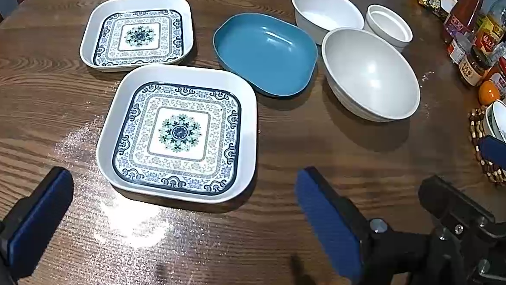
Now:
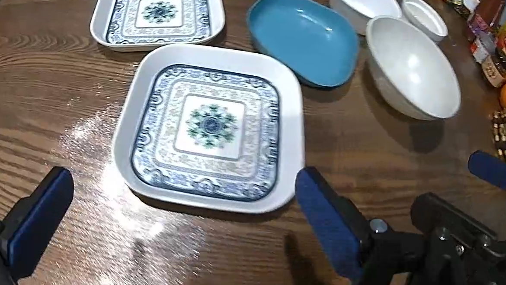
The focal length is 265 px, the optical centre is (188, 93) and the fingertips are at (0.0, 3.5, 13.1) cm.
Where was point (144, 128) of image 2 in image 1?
[124, 136]
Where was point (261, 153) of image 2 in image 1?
[221, 155]
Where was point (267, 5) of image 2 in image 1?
[234, 26]
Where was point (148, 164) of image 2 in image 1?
[127, 165]
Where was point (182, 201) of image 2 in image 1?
[154, 194]
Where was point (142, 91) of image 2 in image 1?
[122, 105]
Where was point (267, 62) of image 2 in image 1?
[229, 77]
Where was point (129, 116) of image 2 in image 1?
[111, 126]
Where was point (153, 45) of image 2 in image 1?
[133, 66]
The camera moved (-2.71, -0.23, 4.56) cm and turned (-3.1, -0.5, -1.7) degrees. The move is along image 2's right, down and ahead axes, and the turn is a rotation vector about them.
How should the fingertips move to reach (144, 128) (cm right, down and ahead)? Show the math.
Match in image 1: (124, 136)
Lens distortion: too large to triangulate
Estimated depth ≈ 22.3 cm
Right of the camera = (x − centre x) × depth / focal length = (144 − 188) × 22.3 / 265 = -3.7 cm
Down from the camera = (y − centre y) × depth / focal length = (128 − 93) × 22.3 / 265 = 2.9 cm
From the fingertips = (right, down, depth) − fingertips = (-3.7, 2.9, 22.3) − (0.0, 3.5, 13.1) = (-3.7, -0.6, 9.2) cm
Between the fingers? no
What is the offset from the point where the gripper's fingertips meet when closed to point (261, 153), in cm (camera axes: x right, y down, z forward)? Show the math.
Match in image 1: (221, 155)
Lens distortion: small
Corrected for the turn = (221, 155) rotated by (3.1, 0.5, 1.7) degrees = (221, 141)
Parallax in x = 221 − 261 = -40 px
Pixels from centre = 221 − 188 = 33 px
Depth = (focal length × move right − pixels from centre × move ahead) / parallax = (265 × (-2.71) − 33 × 4.56) / (-40) = (-718.15 − 150.48) / (-40) = -868.63 / (-40) = 21.7 cm
Right of the camera ≈ 6.2 cm
Down from the camera ≈ 5.1 cm
From the fingertips = (right, down, depth) − fingertips = (6.2, 5.1, 21.7) − (0.0, 3.5, 13.1) = (6.2, 1.6, 8.6) cm
Between the fingers? no
